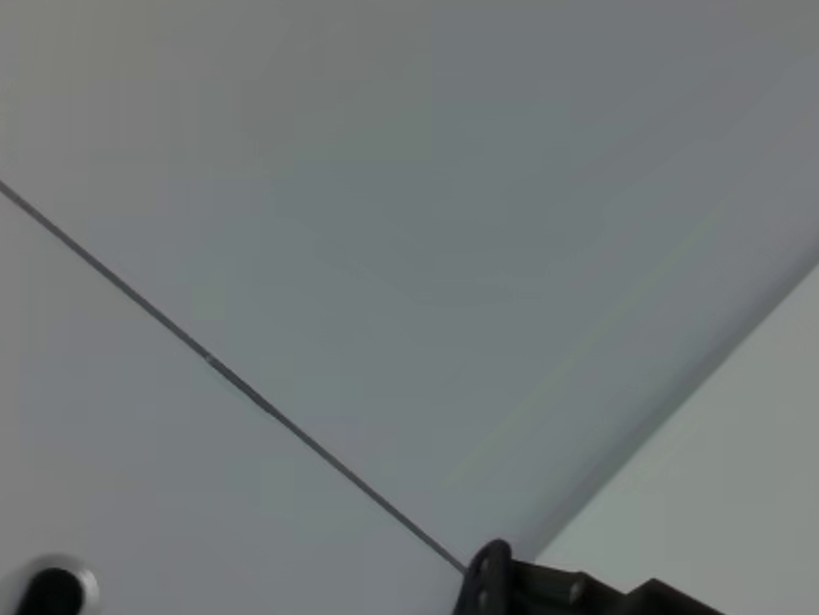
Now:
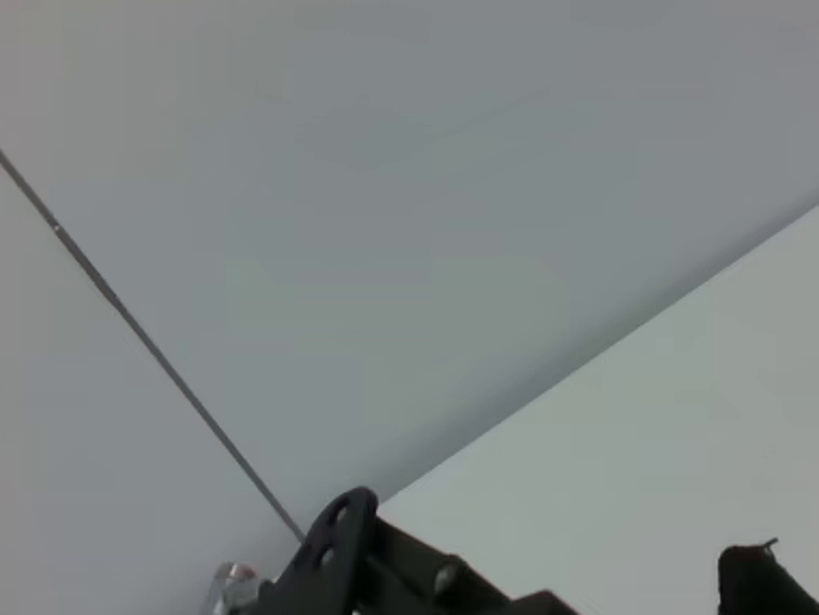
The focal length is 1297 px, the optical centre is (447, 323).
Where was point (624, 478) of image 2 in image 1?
[773, 475]
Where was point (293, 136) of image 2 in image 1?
[396, 229]
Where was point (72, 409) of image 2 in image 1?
[256, 518]
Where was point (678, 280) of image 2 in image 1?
[787, 276]
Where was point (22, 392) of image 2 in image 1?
[210, 511]
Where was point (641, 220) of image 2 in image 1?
[738, 228]
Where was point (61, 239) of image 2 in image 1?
[214, 369]
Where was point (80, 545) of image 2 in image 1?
out of view
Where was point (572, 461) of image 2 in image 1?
[721, 469]
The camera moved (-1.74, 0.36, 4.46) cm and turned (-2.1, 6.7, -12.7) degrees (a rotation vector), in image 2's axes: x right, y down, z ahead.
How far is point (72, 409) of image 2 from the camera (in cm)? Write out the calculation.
In image 1: (256, 518)
Lens distortion: small
Corrected for the turn = (256, 518) rotated by (2.1, -6.7, 12.7) degrees = (66, 410)
Disparity in x = 66 − 72 = -6 px, too small to triangulate
Estimated depth ≈ 64.7 cm
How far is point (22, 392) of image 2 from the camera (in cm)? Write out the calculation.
In image 1: (210, 511)
Lens distortion: small
Corrected for the turn = (210, 511) rotated by (2.1, -6.7, 12.7) degrees = (20, 393)
Disparity in x = 20 − 22 = -2 px, too small to triangulate
Estimated depth ≈ 63.5 cm
